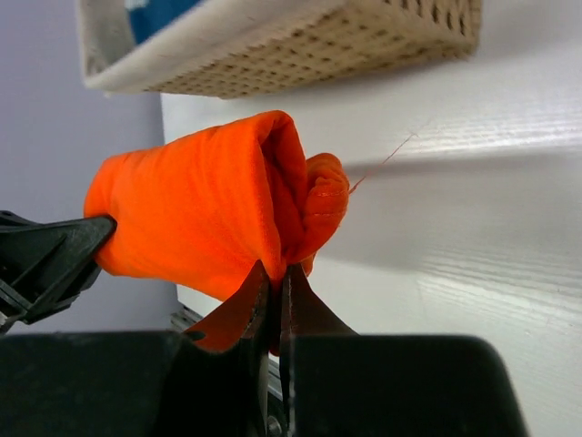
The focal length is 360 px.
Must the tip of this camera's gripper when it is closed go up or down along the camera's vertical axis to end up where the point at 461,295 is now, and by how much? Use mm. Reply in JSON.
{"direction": "down", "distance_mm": 38}

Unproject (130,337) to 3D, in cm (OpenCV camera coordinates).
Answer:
(-1.6, 1.1, 3.4)

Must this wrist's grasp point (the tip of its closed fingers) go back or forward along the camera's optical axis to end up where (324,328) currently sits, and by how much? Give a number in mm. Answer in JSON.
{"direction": "back", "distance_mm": 70}

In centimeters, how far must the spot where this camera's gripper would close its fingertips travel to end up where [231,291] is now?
2.6

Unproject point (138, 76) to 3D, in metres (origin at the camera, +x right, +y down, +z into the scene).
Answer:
(-0.119, -0.111, 0.276)

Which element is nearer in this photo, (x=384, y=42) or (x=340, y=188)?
(x=340, y=188)

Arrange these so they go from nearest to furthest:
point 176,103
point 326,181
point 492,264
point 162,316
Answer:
1. point 326,181
2. point 492,264
3. point 176,103
4. point 162,316

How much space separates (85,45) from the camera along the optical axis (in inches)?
15.10

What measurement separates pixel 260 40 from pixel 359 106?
15.6cm

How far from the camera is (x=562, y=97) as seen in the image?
214 mm

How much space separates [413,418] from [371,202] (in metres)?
0.31

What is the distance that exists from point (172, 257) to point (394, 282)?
207mm

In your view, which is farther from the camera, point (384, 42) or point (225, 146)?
point (384, 42)

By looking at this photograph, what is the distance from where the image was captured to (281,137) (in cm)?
13.7

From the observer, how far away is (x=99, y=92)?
0.65 metres

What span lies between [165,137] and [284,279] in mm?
634

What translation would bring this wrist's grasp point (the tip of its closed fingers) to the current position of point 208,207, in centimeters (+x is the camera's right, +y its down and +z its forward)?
(-3.0, -2.5, 0.1)

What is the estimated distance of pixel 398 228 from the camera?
0.31 meters

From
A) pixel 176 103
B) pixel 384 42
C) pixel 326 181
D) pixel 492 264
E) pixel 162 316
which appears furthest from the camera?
pixel 162 316

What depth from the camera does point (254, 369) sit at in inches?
2.53

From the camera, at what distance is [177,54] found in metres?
0.22

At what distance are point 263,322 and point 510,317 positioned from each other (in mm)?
236

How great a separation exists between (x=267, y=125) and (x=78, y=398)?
0.11m

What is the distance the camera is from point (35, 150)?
1.949 feet

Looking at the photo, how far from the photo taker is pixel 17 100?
1.882ft

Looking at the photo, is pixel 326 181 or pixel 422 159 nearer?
pixel 326 181

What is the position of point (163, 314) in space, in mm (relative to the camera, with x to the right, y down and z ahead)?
(-274, 198, 758)
